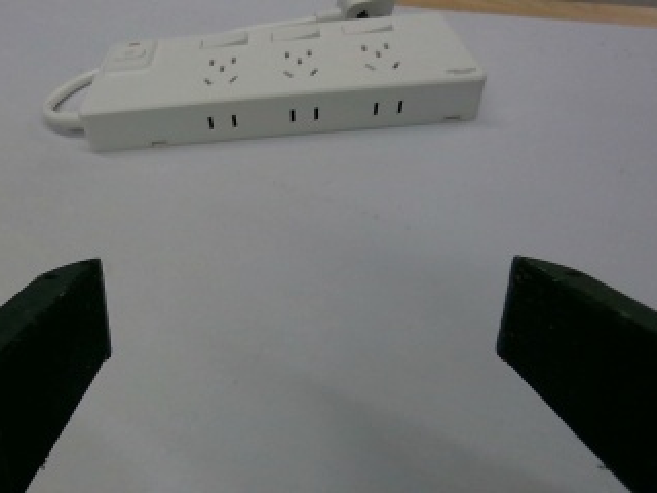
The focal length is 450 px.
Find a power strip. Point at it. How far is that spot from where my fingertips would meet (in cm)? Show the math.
Where the fingertips would meet: at (299, 280), depth ≈ 11.2 cm
Power strip: at (362, 72), depth ≈ 23.4 cm
Ahead = object depth − fingertip depth = 23.4 − 11.2 = 12.2 cm
Right of the fingertips ≈ 4.3 cm
Down from the fingertips ≈ -10.0 cm
Total distance = √(ahead² + right² + down²) = √(12.2² + 4.3² + (-10.0)²) = 16.4 cm
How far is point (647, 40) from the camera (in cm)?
28.3
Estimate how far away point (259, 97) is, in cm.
22.9
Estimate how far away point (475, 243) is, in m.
0.181
